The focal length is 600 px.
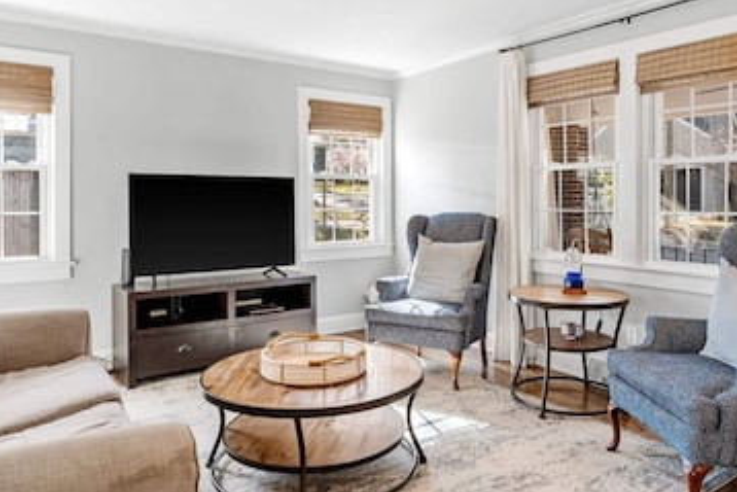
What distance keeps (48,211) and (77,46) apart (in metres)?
1.16

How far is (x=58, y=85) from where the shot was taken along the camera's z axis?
13.9 feet

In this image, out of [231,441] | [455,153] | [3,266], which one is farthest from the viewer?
[455,153]

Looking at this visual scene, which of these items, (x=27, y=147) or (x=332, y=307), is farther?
(x=332, y=307)

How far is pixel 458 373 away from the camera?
395 cm

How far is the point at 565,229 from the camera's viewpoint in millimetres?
4242

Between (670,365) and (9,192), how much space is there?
4.18m

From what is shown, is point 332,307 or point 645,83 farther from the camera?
point 332,307

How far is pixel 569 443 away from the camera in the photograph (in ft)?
9.80

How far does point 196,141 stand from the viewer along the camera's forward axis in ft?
15.7

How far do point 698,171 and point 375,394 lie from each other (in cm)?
241

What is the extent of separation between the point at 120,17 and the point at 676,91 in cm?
365

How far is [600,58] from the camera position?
3.78 metres

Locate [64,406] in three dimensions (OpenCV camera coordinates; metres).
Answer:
(-1.09, 0.57, 2.31)

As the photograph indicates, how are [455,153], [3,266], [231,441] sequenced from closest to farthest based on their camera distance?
[231,441], [3,266], [455,153]

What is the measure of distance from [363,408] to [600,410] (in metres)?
1.77

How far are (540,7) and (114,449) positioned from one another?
347 cm

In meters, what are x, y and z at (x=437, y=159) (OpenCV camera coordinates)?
(0.62, -0.77, 5.19)

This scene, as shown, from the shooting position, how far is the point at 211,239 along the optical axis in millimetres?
4565

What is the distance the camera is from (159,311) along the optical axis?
4276mm

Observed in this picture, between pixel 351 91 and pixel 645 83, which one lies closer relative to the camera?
pixel 645 83

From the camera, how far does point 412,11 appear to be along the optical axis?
3843 millimetres

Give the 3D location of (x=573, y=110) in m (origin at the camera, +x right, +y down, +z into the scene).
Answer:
(1.46, -0.97, 4.11)
